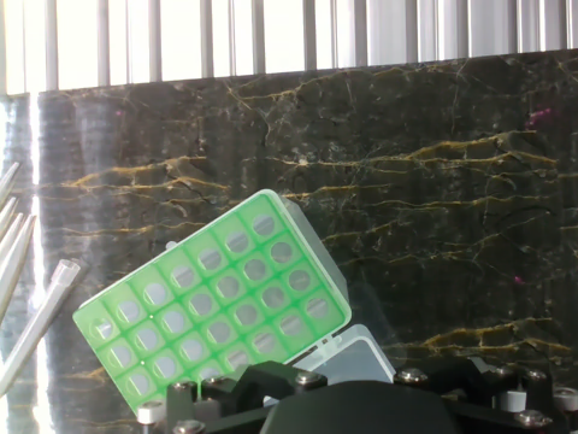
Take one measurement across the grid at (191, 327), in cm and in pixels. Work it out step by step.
True size ≈ 12.3 cm
Opposite edges: (112, 378), (311, 252)
Size in the image = √((311 − 112)² + (378 − 252)²) = 236 px
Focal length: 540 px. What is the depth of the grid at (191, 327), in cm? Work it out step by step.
Depth = focal length × true size / size in the image = 540 × 12.3 / 236 = 28.1 cm
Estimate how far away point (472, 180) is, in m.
0.422
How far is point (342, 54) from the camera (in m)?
0.422
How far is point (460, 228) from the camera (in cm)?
42.2
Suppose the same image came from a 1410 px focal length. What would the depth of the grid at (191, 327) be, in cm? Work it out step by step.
Depth = focal length × true size / size in the image = 1410 × 12.3 / 236 = 73.5 cm
